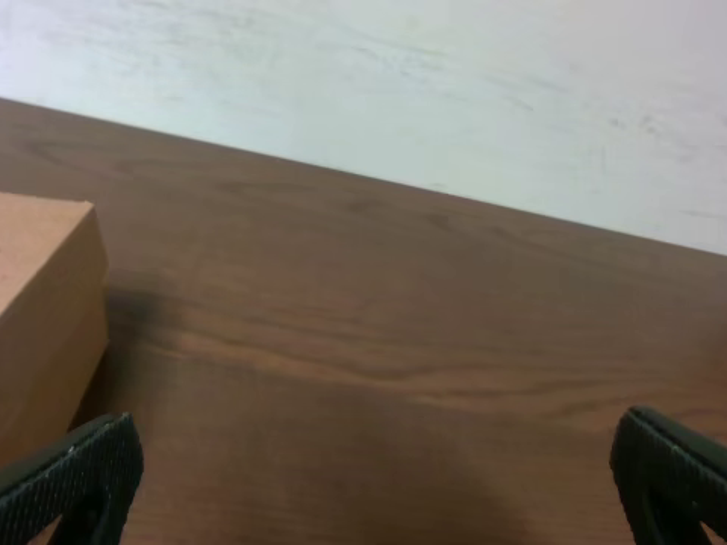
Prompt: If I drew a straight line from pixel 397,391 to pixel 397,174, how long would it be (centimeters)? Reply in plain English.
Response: The segment joining pixel 397,391 and pixel 397,174 has a length of 34.5 cm.

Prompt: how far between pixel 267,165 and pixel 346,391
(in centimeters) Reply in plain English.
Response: The Euclidean distance from pixel 267,165 to pixel 346,391 measures 34.0 cm.

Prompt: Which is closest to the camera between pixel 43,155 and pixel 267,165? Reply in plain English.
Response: Of pixel 43,155 and pixel 267,165, the one in front from the camera's view is pixel 43,155.

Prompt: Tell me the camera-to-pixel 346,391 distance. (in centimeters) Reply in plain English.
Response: The estimated depth of pixel 346,391 from the camera is 31.6 cm.

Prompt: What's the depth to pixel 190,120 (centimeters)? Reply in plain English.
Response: Relative to the camera, pixel 190,120 sits at a depth of 57.2 cm.

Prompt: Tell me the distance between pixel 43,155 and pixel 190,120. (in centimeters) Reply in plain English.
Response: Going straight from pixel 43,155 to pixel 190,120 covers 15.6 cm.

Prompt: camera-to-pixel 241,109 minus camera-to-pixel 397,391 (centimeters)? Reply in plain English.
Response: Pixel 241,109 sits deeper in the scene than pixel 397,391, by 23.5 cm.

